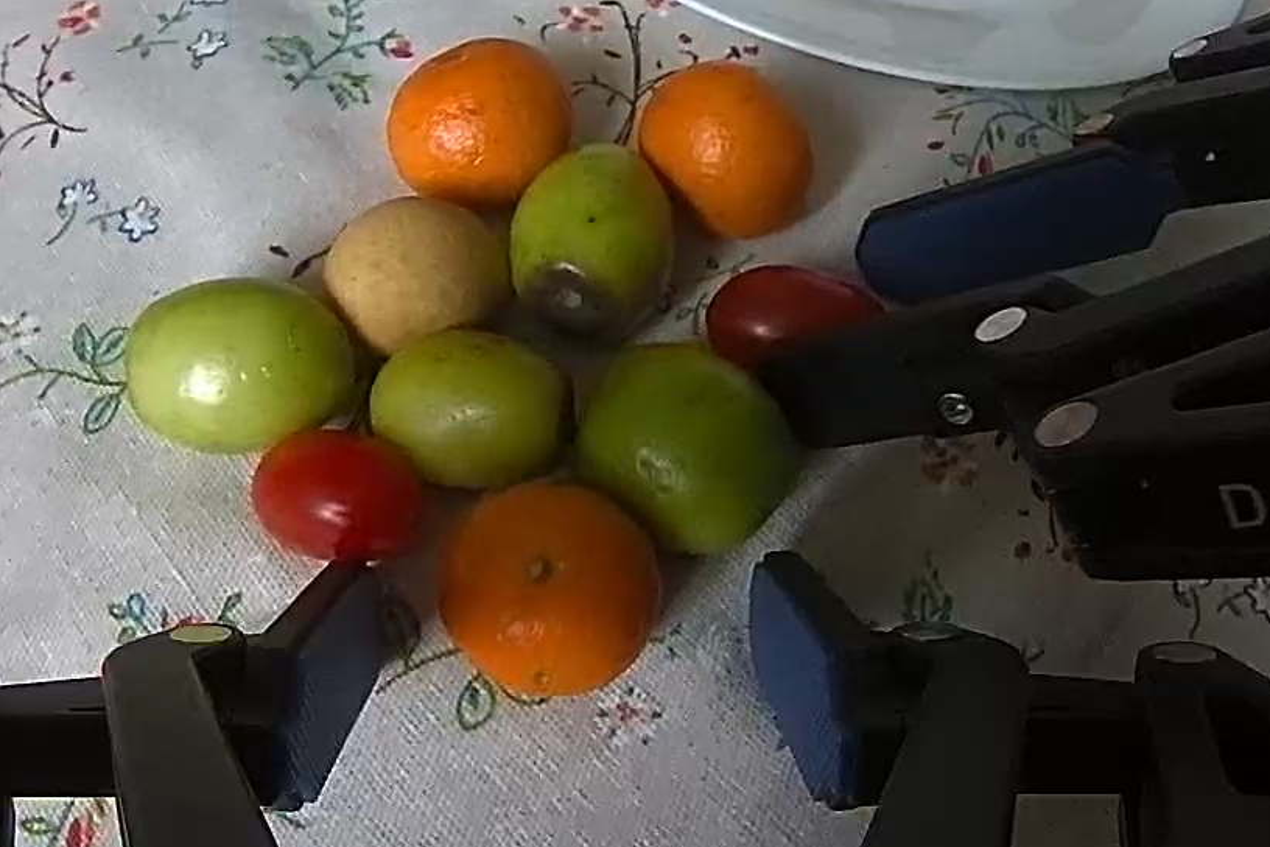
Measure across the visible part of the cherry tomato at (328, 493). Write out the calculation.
Real size ≈ 2.6 cm
Edges: (256, 469), (427, 526)
Size in pixels = sqrt((427 - 256)^2 + (526 - 469)^2) = 180 px
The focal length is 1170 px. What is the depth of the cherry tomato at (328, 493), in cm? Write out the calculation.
Distance = focal length * real size / size in pixels = 1170 * 2.6 / 180 = 16.9 cm
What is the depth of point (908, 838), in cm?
6.9
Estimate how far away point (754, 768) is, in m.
0.154
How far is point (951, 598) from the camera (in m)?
0.171
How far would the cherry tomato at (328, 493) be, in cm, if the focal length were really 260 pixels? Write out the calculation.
Distance = focal length * real size / size in pixels = 260 * 2.6 / 180 = 3.8 cm
